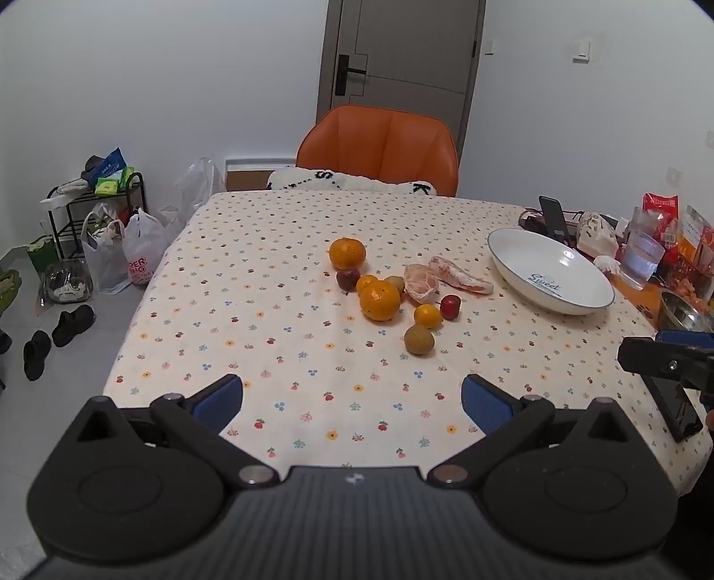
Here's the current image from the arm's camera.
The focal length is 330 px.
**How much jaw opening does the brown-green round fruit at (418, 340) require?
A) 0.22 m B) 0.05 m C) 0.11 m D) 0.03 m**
D

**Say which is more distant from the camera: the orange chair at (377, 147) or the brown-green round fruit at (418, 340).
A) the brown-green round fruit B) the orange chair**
B

